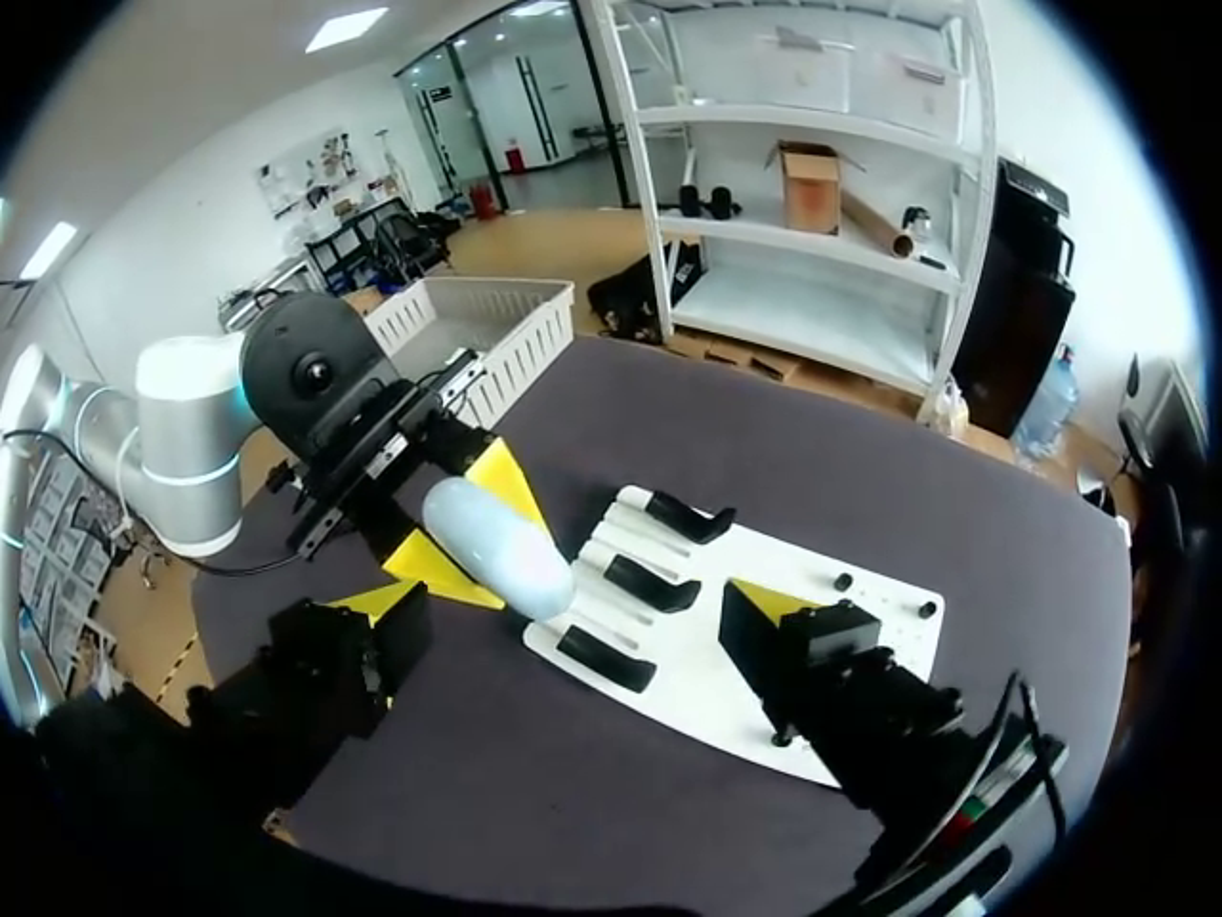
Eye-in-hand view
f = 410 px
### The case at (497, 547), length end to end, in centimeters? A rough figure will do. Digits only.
6

